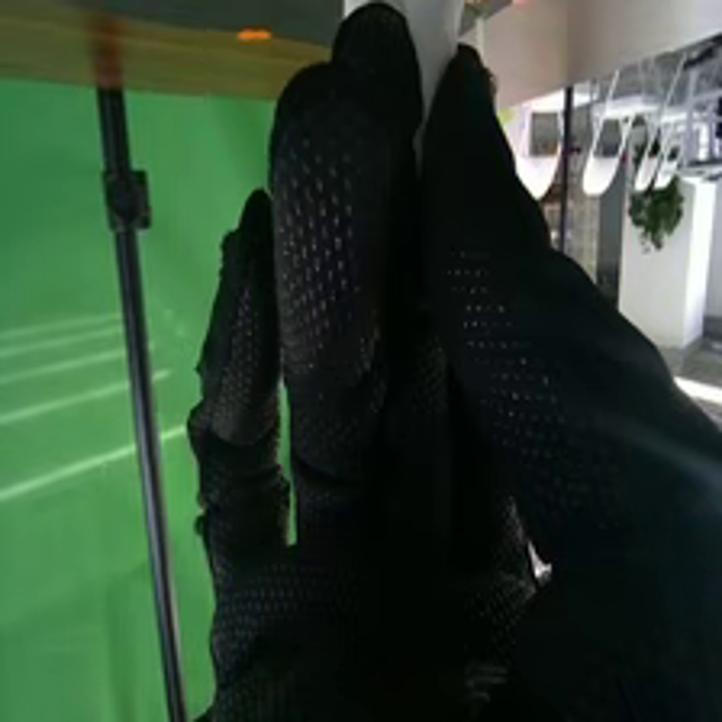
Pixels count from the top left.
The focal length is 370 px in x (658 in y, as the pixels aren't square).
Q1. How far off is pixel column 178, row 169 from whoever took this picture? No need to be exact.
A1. 107 centimeters

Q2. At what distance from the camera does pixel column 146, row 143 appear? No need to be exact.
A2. 102 centimeters

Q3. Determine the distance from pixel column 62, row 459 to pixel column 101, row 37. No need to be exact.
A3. 105 centimeters

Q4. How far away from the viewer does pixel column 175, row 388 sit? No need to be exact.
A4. 114 centimeters

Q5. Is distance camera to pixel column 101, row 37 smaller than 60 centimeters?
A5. yes

